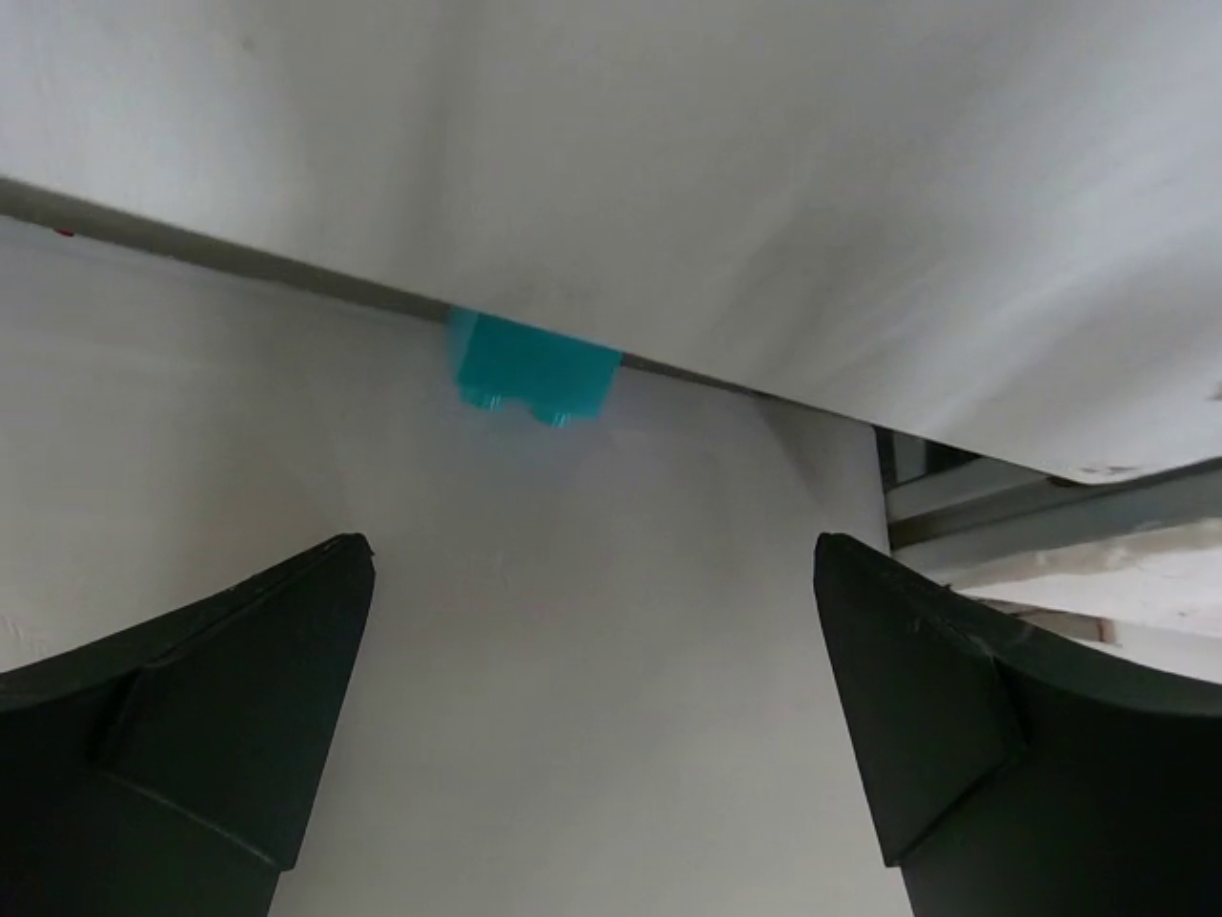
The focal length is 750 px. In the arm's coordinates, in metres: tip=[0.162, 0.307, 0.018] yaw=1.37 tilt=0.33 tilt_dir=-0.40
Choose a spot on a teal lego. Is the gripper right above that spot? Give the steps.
Teal lego: at (531, 367)
Where the gripper would land: (597, 416)
Gap right in the picture: about -0.013 m
Gap up in the picture: about 0.013 m
Picture right, in the arm's axes = (cos(yaw), sin(yaw)) = (cos(1.37), sin(1.37)) = (0.199, 0.980)
Picture up, in the arm's axes = (-sin(yaw), cos(yaw)) = (-0.980, 0.199)
Move = gap right * picture right + gap up * picture up = -0.013 * (0.199, 0.980) + 0.013 * (-0.980, 0.199) = (-0.015, -0.010) m
Target = tip + move = (0.162, 0.307) + (-0.015, -0.010) = (0.147, 0.297) m
Length of the move = sqrt((-0.015)^2 + (-0.010)^2) = 0.018 m
Lined up (within 0.02 m)? 0.018 < 0.02, so yes
